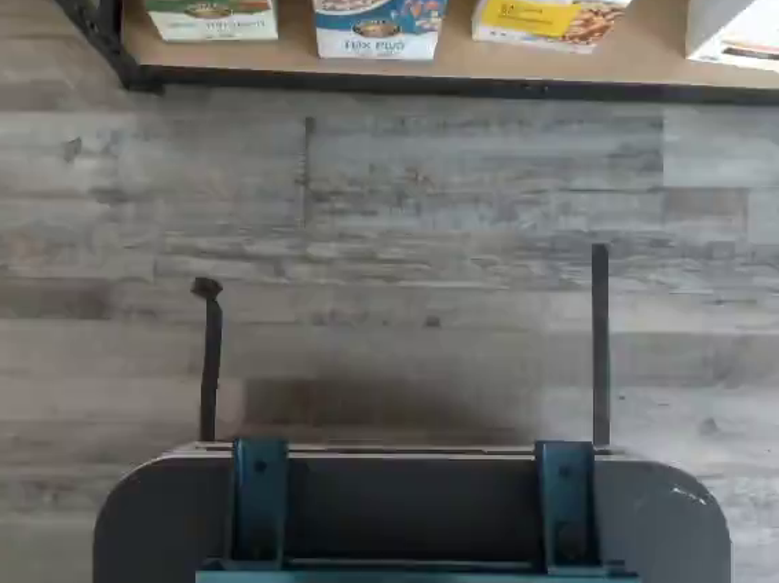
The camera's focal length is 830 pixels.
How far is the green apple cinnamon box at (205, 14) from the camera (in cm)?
83.7
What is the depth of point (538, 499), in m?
0.652
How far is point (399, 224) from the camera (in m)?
0.983
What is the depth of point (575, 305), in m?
0.978
